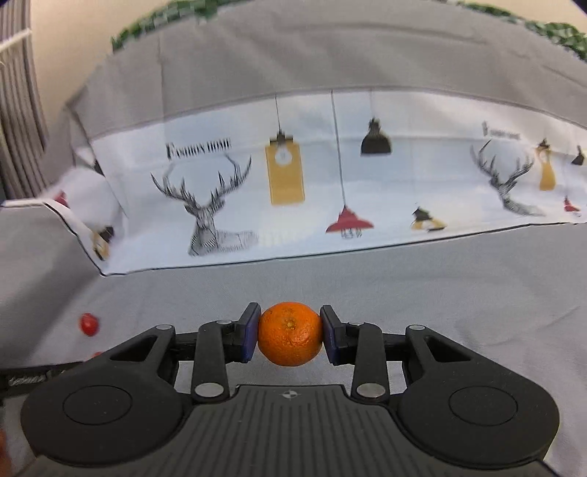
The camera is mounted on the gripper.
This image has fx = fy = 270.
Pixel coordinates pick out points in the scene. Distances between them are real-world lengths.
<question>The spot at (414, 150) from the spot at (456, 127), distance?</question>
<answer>about 0.107 m</answer>
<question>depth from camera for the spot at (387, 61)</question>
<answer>about 0.389 m</answer>
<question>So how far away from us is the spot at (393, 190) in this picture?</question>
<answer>about 0.471 m</answer>
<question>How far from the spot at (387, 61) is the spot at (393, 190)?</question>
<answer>about 0.246 m</answer>
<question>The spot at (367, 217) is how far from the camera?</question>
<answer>about 0.462 m</answer>
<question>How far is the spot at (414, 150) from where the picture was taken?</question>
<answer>about 0.445 m</answer>
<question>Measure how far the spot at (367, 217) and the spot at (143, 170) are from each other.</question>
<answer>about 0.425 m</answer>
